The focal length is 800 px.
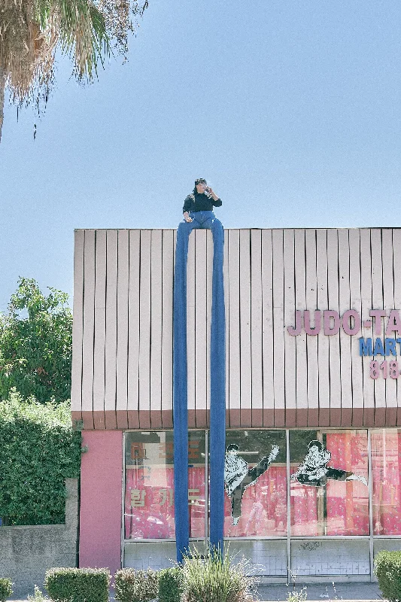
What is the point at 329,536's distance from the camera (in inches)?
599

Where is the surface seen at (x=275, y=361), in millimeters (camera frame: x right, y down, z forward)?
(1415, 1139, 15078)

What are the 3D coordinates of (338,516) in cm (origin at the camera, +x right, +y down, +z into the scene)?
(262, 411, 1528)

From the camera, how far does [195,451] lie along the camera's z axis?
15.2 m

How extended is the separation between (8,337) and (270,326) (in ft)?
46.7

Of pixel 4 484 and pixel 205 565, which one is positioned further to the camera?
pixel 4 484

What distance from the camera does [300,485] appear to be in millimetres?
15336

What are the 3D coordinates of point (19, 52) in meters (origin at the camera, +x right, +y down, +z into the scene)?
(-2.98, -4.09, 13.20)

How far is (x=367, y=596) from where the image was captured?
45.4 ft

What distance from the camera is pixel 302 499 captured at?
50.3 feet

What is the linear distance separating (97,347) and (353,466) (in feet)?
17.8

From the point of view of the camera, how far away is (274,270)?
15.4 metres

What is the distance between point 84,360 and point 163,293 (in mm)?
1959

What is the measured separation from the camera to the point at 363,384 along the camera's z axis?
1505 centimetres

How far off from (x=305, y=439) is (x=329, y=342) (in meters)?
1.95

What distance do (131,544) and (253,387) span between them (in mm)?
3728

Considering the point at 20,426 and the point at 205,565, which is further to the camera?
the point at 20,426

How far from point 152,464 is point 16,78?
7405mm

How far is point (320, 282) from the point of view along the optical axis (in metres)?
15.4

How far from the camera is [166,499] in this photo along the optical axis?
49.9ft
